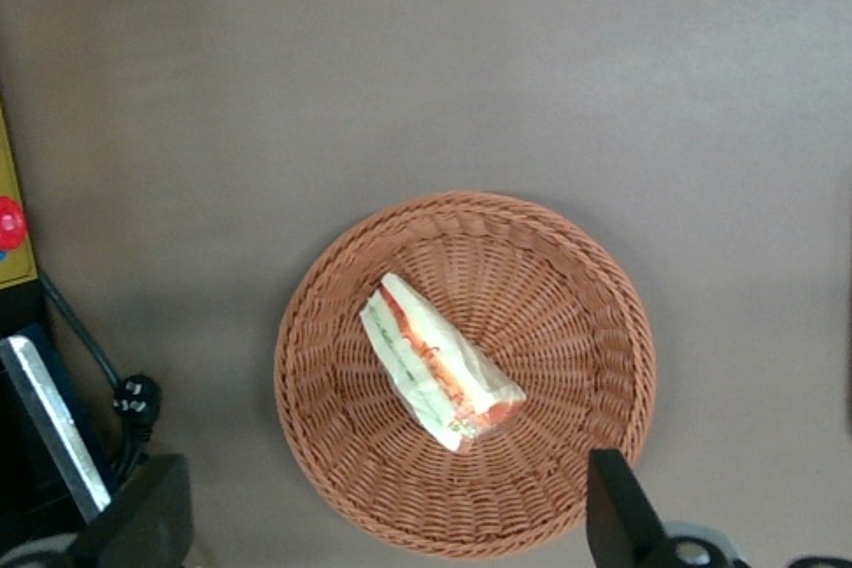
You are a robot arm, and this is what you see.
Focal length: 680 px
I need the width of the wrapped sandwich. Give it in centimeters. 6.1
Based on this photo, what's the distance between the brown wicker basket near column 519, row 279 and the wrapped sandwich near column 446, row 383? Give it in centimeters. 12.1
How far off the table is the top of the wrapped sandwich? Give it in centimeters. 12.9
